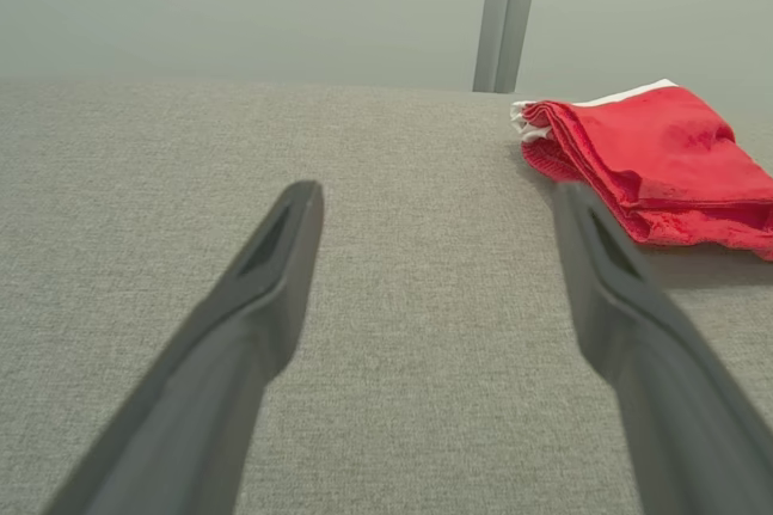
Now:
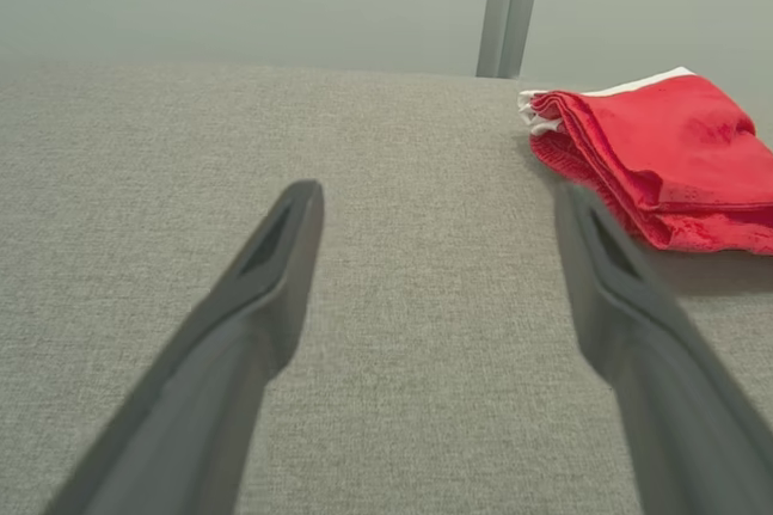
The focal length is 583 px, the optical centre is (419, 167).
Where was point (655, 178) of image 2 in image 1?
[635, 177]
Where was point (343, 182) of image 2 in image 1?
[346, 186]
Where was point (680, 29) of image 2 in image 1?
[669, 46]
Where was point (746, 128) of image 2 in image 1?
[725, 135]
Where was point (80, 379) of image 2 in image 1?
[105, 362]
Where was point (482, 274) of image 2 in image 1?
[476, 269]
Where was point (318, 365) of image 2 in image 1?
[324, 349]
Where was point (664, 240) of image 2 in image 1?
[644, 234]
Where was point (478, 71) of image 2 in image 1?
[474, 87]
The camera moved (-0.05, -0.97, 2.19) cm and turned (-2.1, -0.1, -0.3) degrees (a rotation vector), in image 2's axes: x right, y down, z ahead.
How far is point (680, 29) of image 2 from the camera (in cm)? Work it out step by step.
In image 1: (669, 46)
Lens distortion: small
Corrected for the turn = (669, 46) rotated by (2.1, 0.1, 0.3) degrees = (673, 25)
Disparity in x = 673 − 680 = -7 px, too small to triangulate
Depth ≈ 83.5 cm
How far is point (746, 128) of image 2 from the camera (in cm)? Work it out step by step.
In image 1: (725, 135)
Lens distortion: small
Corrected for the turn = (725, 135) rotated by (2.1, 0.1, 0.3) degrees = (727, 115)
Disparity in x = 727 − 746 = -19 px
Pixels from centre = 727 − 419 = 308 px
Depth = (focal length × move right − pixels from centre × move ahead) ÷ disparity = (583 × (-0.05) − 308 × 2.19) ÷ (-19) = (-29.15 − 674.52) ÷ (-19) = -703.67 ÷ (-19) = 37.0 cm
